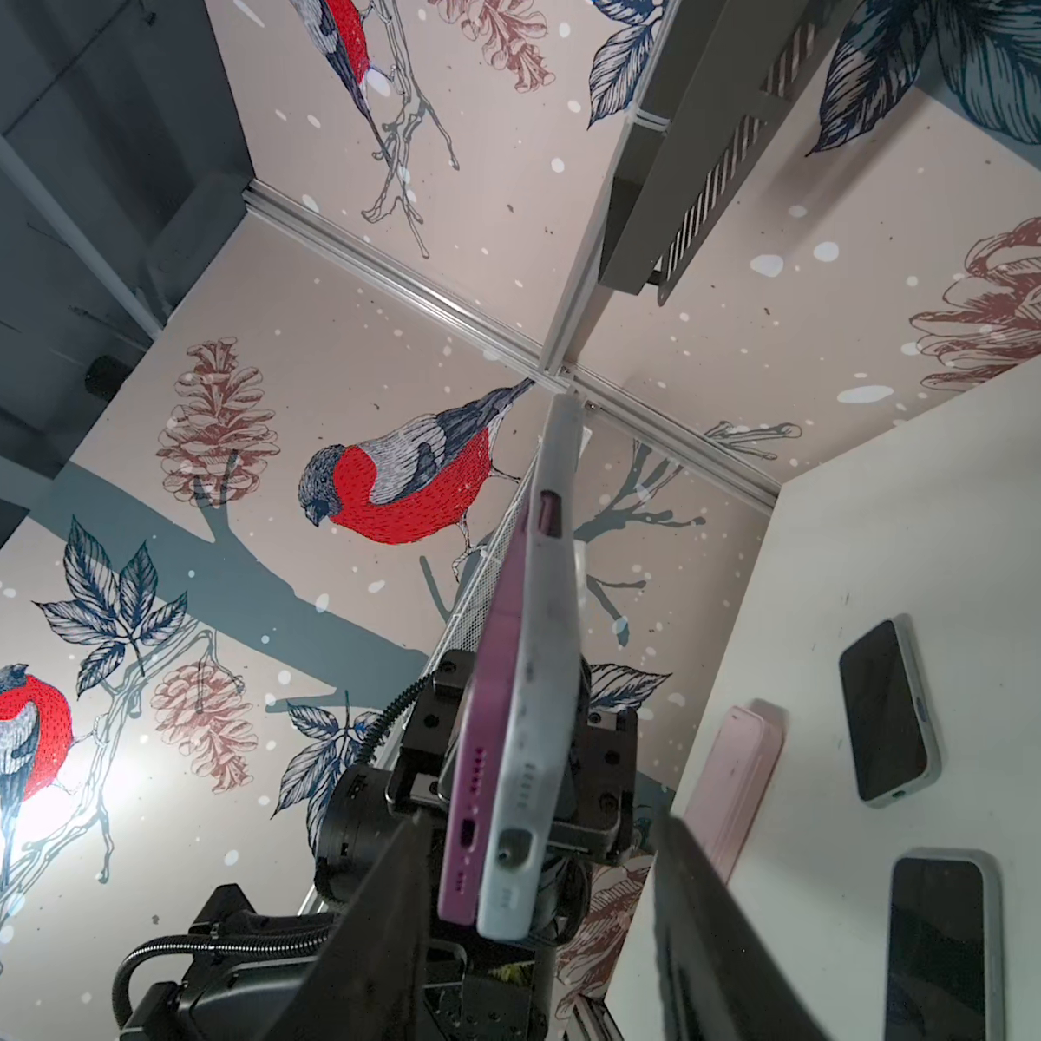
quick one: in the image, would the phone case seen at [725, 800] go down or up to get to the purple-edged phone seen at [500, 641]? up
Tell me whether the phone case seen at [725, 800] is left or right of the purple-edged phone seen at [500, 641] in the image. right
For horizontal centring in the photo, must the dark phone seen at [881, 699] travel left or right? left
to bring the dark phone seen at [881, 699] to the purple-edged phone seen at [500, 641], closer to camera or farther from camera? closer
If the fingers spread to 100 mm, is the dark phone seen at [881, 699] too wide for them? no
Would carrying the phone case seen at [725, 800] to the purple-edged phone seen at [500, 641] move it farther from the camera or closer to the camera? closer
